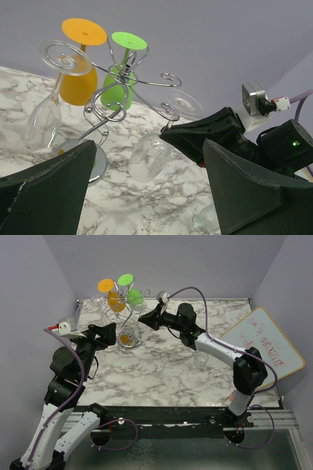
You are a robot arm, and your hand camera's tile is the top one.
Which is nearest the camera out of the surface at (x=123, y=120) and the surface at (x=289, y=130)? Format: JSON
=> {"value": "surface at (x=289, y=130)"}
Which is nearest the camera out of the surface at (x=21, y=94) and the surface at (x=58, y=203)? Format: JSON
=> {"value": "surface at (x=58, y=203)"}
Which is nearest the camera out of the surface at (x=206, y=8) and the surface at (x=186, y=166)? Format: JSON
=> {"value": "surface at (x=206, y=8)"}
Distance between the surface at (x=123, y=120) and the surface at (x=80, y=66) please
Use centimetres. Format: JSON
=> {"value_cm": 46.5}
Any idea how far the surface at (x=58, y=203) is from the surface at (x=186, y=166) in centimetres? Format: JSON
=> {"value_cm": 68.6}
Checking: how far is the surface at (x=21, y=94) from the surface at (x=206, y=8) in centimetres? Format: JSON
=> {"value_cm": 63.2}
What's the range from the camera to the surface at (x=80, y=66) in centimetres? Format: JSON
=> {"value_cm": 27.6}
